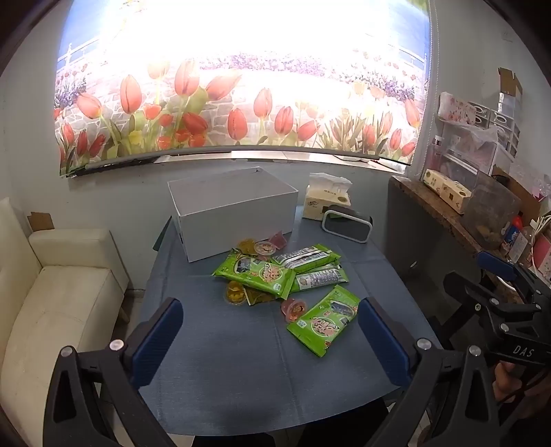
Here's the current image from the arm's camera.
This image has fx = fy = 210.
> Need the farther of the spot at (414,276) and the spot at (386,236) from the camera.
the spot at (414,276)
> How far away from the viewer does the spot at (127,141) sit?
51.1 cm
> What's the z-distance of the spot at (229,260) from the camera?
40.7 cm
